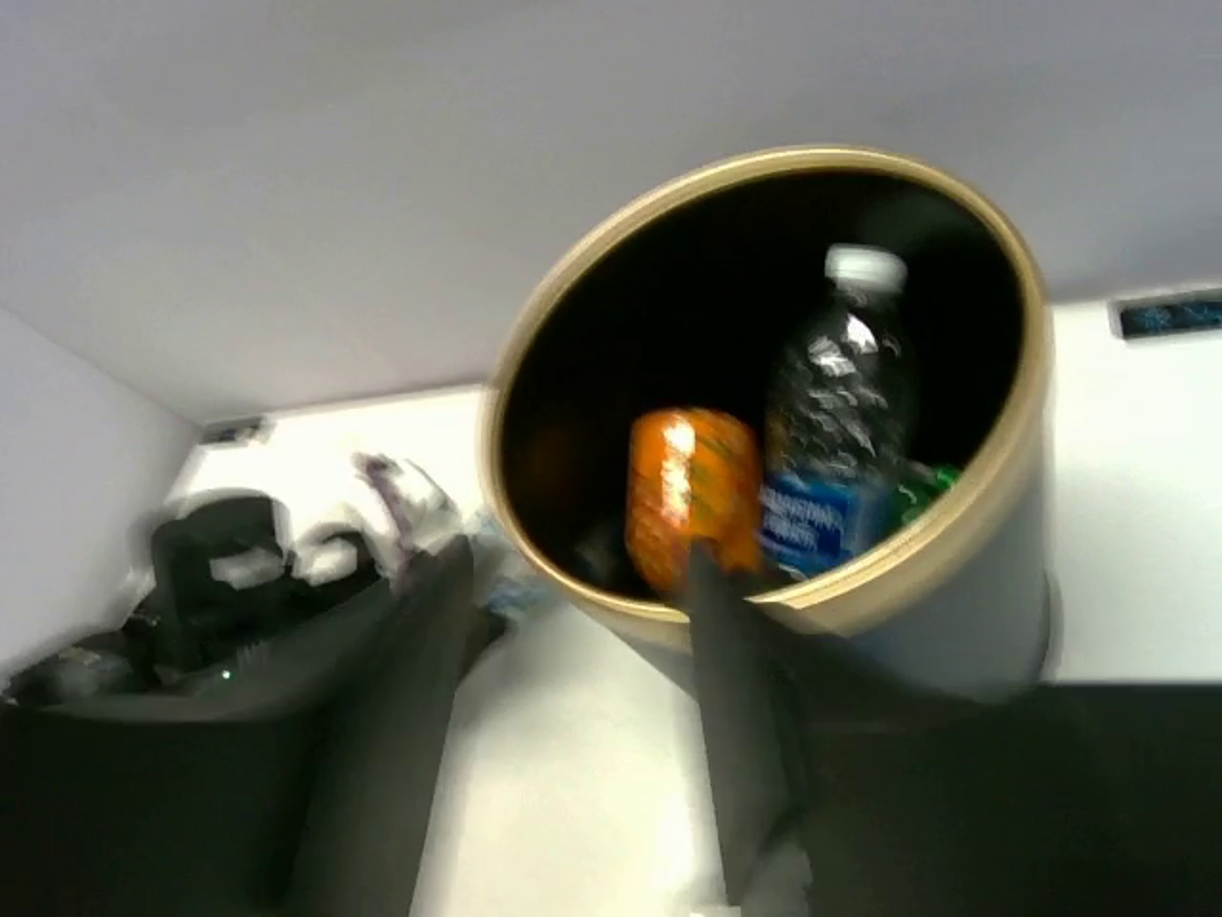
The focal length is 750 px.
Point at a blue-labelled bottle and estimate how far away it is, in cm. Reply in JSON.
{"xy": [842, 400], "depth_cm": 34.2}
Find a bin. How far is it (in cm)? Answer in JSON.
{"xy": [669, 310], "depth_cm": 39.5}
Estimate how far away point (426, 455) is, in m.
0.750
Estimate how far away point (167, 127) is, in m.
0.556
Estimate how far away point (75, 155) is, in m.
0.601
